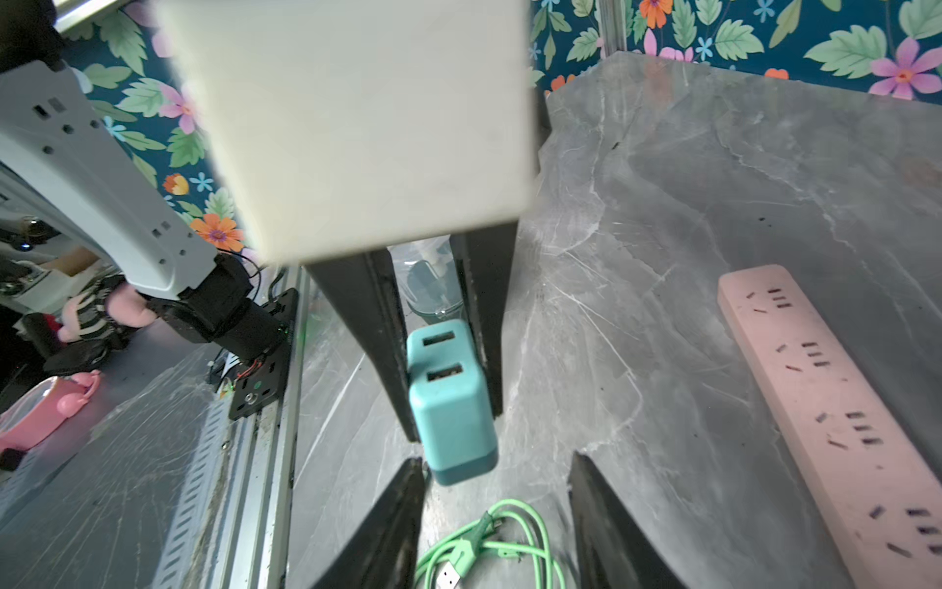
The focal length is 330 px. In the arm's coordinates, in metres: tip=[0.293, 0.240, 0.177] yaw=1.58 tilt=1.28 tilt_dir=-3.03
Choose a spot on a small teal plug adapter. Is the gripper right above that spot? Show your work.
Small teal plug adapter: pixel (452, 413)
Where the gripper would land: (576, 569)
Gap right in the picture: about -0.010 m
Gap up in the picture: about 0.016 m
Picture right, in the arm's axes = (cos(yaw), sin(yaw)) = (cos(1.58), sin(1.58)) = (-0.009, 1.000)
Picture up, in the arm's axes = (-sin(yaw), cos(yaw)) = (-1.000, -0.009)
Move = gap right * picture right + gap up * picture up = -0.010 * (-0.009, 1.000) + 0.016 * (-1.000, -0.009) = (-0.016, -0.010) m
Goal = tip + move = (0.293, 0.240) + (-0.016, -0.010) = (0.277, 0.230) m
Distance to move = sqrt((-0.016)^2 + (-0.010)^2) = 0.019 m
Lined up (within 0.02 m)? 0.019 < 0.02, so yes
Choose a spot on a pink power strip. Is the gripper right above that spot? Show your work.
Pink power strip: pixel (835, 423)
Where the gripper would land: (576, 569)
Gap right in the picture: about 0.156 m
Gap up in the picture: about 0.050 m
Picture right, in the arm's axes = (cos(yaw), sin(yaw)) = (cos(1.58), sin(1.58)) = (-0.009, 1.000)
Picture up, in the arm's axes = (-sin(yaw), cos(yaw)) = (-1.000, -0.009)
Move = gap right * picture right + gap up * picture up = 0.156 * (-0.009, 1.000) + 0.050 * (-1.000, -0.009) = (-0.051, 0.156) m
Goal = tip + move = (0.293, 0.240) + (-0.051, 0.156) = (0.242, 0.396) m
Distance to move = sqrt((-0.051)^2 + 0.156^2) = 0.164 m
Lined up (within 0.02 m)? 0.164 >= 0.02, so no
